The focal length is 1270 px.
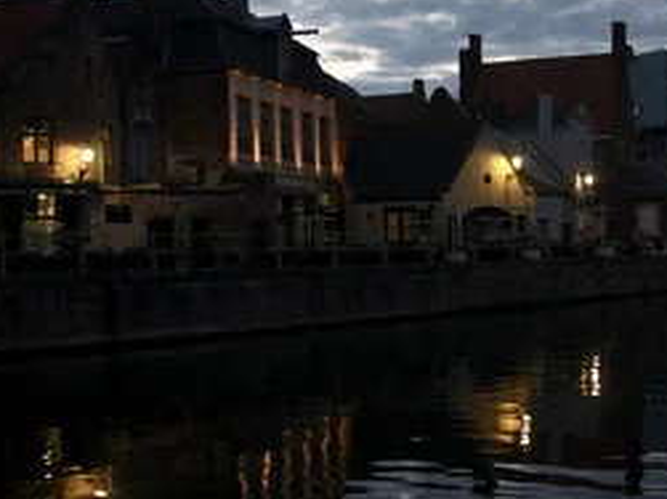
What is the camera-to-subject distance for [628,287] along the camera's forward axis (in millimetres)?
58361

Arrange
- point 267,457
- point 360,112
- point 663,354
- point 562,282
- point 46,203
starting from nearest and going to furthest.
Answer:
1. point 267,457
2. point 663,354
3. point 46,203
4. point 562,282
5. point 360,112

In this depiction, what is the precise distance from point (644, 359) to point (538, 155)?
4032 centimetres

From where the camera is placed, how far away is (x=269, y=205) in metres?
49.8

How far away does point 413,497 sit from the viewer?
14239 mm

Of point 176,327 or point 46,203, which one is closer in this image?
point 176,327

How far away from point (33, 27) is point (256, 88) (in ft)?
36.1

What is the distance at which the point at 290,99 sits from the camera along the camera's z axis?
54183 mm

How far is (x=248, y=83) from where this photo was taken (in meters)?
50.2

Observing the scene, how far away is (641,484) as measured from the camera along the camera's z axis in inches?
571

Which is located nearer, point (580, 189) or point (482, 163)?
point (482, 163)

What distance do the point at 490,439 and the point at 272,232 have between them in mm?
31143

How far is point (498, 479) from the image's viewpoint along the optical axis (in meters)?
15.2

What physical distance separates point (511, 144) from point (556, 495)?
52.4 metres

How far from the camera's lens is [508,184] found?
6373cm

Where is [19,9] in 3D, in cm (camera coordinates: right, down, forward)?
(-1069, -822, 4352)

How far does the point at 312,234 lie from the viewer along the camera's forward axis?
179 ft

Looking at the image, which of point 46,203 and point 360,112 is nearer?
point 46,203

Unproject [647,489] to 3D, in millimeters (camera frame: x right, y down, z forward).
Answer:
(3501, 2681, 14155)

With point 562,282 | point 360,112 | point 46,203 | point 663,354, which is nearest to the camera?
point 663,354

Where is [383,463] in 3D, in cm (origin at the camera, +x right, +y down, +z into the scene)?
(67, 279, 1677)

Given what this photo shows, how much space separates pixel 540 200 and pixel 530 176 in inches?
78.6

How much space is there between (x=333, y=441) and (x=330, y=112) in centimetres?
4022
